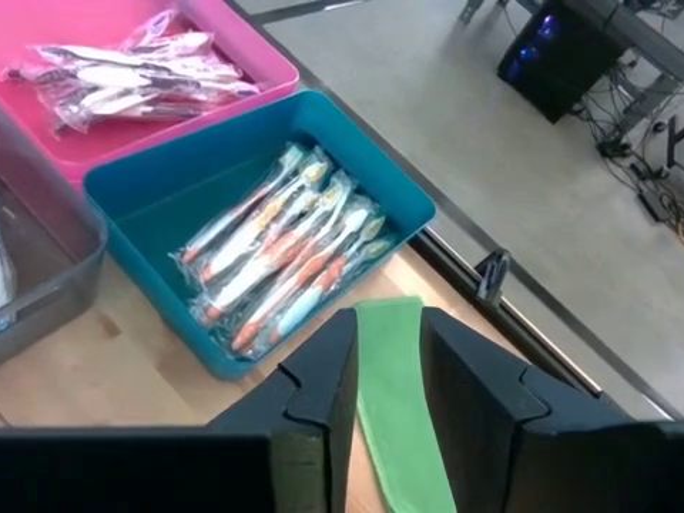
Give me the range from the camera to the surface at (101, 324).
approximately 34.7 cm
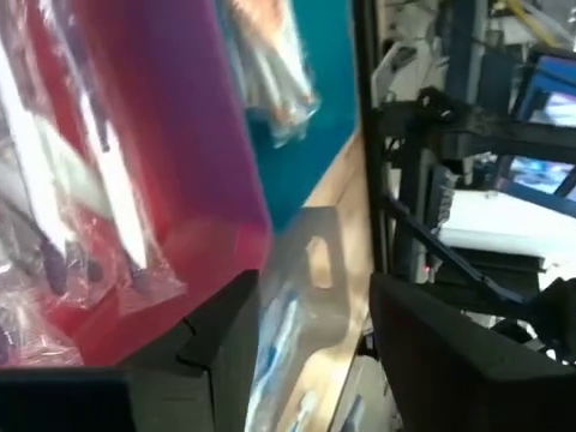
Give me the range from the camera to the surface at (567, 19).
approximately 92.2 cm
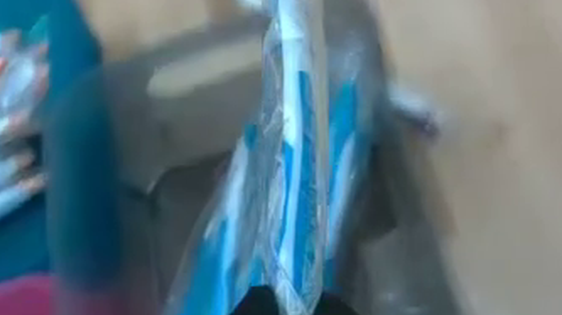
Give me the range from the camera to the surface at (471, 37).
approximately 28.9 cm
